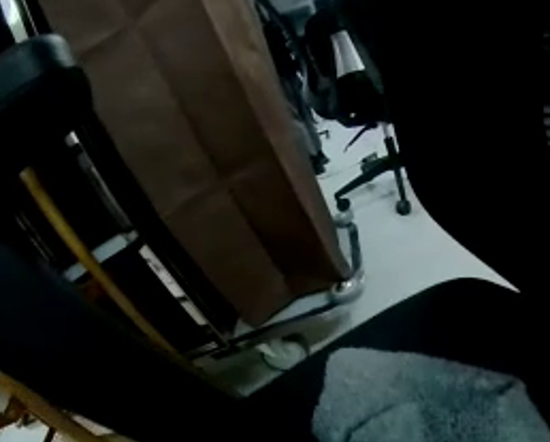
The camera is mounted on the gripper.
**So how far is point x=218, y=250 from point x=259, y=141? Give it in centimeters. No need to be exact. Just the number.**
22

**How far does point x=154, y=58 lie from the point of view of this shot? Give it in centimeters. No need to be exact. Just the number.**
57

**What's the straight distance from point x=190, y=114 over to the brown bag at x=205, y=92? Give it in centimeters. No need to be exact. Just the number.**
5

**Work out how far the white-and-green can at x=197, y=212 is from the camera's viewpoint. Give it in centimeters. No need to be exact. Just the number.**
white-and-green can not found

